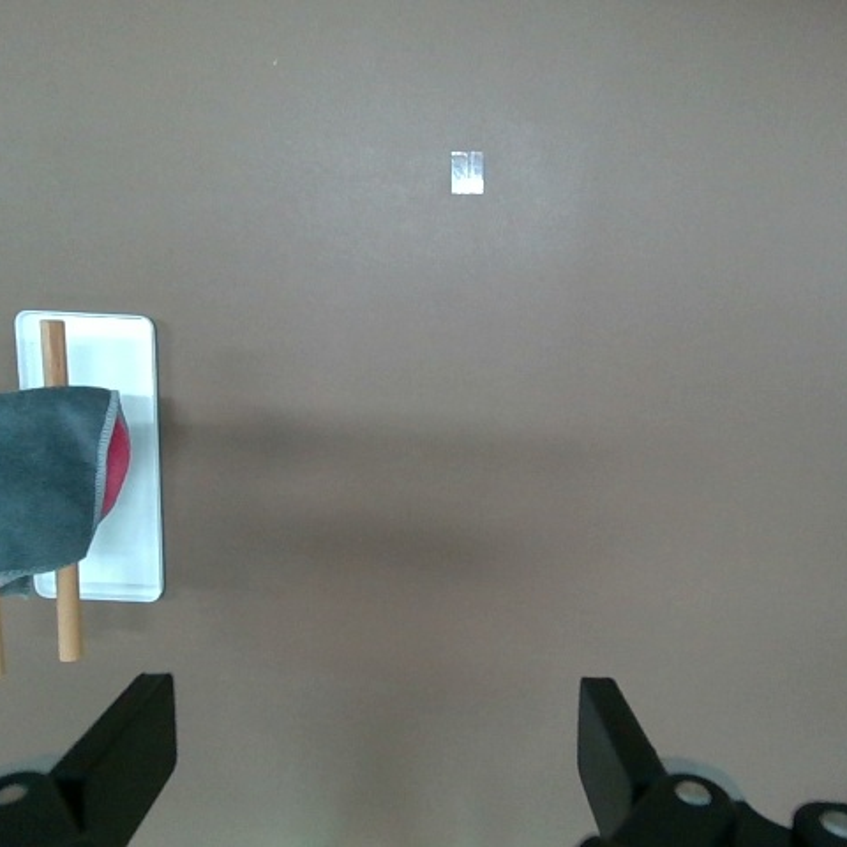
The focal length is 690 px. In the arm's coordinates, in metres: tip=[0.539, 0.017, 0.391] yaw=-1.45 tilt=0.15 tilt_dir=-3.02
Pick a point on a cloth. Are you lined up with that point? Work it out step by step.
Cloth: pixel (23, 487)
Where the gripper would land: (410, 393)
Offset right in the image ≈ -0.243 m
Offset up in the image ≈ -0.032 m
Image right, in the arm's axes = (cos(yaw), sin(yaw)) = (cos(-1.45), sin(-1.45)) = (0.121, -0.993)
Image up, in the arm's axes = (-sin(yaw), cos(yaw)) = (0.993, 0.121)
Move = offset right × image right + offset up × image up = -0.243 × (0.121, -0.993) + (-0.032) × (0.993, 0.121) = (-0.061, 0.237) m
New position = tip + move = (0.539, 0.017) + (-0.061, 0.237) = (0.478, 0.254) m
Length of the move = √((-0.061)² + 0.237²) = 0.245 m
Lined up (within 0.02 m)? 0.245 ≥ 0.02, so no
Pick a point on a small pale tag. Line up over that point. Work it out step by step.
Small pale tag: pixel (470, 173)
Where the gripper would land: (410, 393)
Offset right in the image ≈ 0.049 m
Offset up in the image ≈ 0.166 m
Image right, in the arm's axes = (cos(yaw), sin(yaw)) = (cos(-1.45), sin(-1.45)) = (0.121, -0.993)
Image up, in the arm's axes = (-sin(yaw), cos(yaw)) = (0.993, 0.121)
Move = offset right × image right + offset up × image up = 0.049 × (0.121, -0.993) + 0.166 × (0.993, 0.121) = (0.171, -0.029) m
New position = tip + move = (0.539, 0.017) + (0.171, -0.029) = (0.710, -0.012) m
Length of the move = √(0.171² + (-0.029)²) = 0.173 m
Lined up before the move (within 0.02 m)? 0.173 ≥ 0.02, so no
